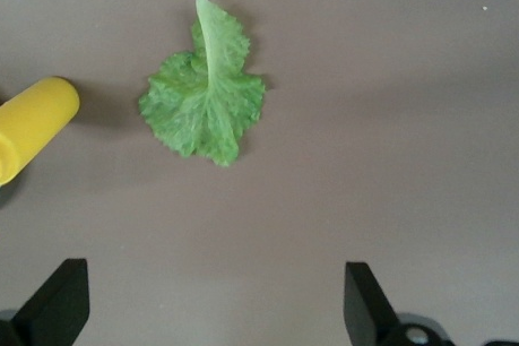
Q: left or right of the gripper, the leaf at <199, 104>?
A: left
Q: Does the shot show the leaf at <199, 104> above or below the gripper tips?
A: above
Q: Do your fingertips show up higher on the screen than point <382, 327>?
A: yes
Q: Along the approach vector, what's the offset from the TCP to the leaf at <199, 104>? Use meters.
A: 0.263 m
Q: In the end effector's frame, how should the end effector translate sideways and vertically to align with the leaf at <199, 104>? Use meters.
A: left: 0.034 m, up: 0.037 m
